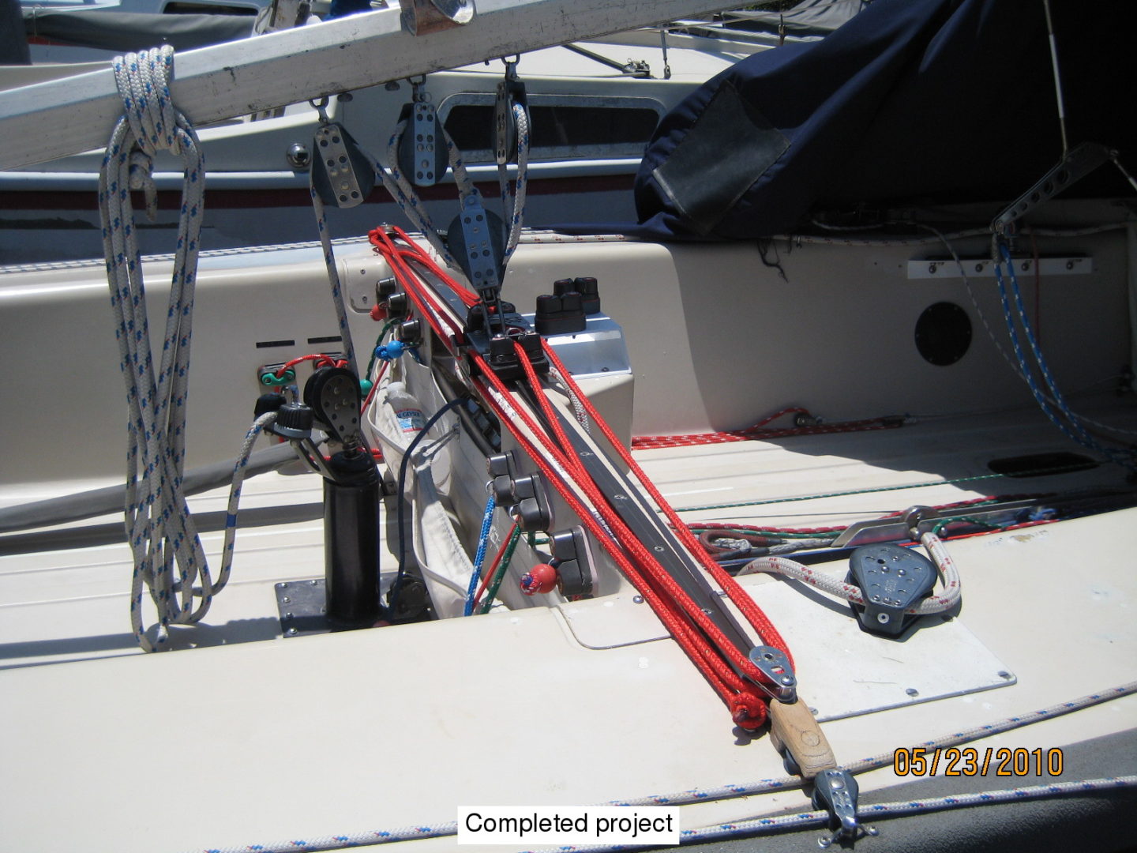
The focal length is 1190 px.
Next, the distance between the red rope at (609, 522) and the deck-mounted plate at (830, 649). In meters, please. 0.29 m.
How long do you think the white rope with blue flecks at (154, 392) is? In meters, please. 0.74 m.
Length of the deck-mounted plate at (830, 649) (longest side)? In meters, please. 0.49 m.
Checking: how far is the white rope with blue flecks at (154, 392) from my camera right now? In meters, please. 1.50 m.
